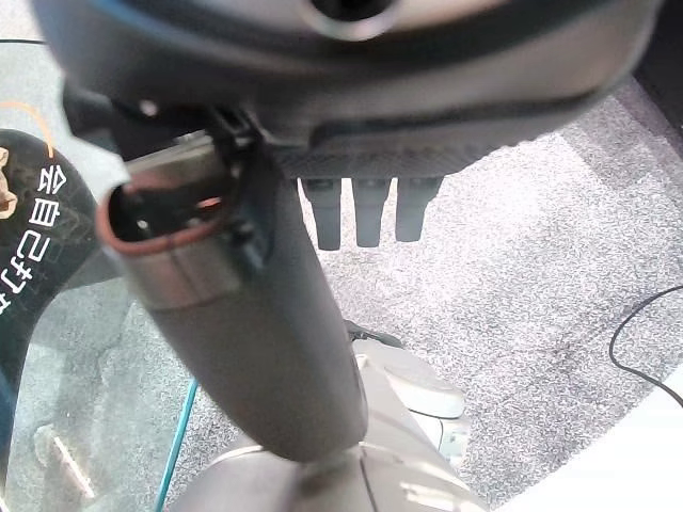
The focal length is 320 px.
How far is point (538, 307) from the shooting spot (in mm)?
583

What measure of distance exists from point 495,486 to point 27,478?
2.866 feet

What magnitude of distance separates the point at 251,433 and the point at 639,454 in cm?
75.8

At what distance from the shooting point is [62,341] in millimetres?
621

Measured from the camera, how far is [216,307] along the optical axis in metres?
0.06

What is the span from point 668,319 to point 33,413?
1.19m

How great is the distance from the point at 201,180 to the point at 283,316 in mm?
31

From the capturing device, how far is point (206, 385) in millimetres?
76

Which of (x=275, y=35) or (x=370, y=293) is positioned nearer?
(x=275, y=35)

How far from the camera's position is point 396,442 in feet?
0.42

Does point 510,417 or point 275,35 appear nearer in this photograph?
point 275,35

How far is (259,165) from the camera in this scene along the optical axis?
0.197 ft

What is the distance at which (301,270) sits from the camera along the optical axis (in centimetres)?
7.1

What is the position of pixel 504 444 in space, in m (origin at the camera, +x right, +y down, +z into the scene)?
(0.286, 0.315, 0.560)

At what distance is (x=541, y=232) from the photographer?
598 millimetres

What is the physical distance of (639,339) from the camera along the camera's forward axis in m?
0.56

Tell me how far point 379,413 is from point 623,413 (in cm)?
64.5

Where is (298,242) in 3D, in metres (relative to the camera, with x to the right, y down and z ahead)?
(-0.009, -0.005, 0.070)

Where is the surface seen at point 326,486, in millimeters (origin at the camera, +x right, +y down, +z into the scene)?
(-5, 72, 103)

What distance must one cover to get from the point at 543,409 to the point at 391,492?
0.60m

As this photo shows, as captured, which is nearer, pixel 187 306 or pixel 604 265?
pixel 187 306
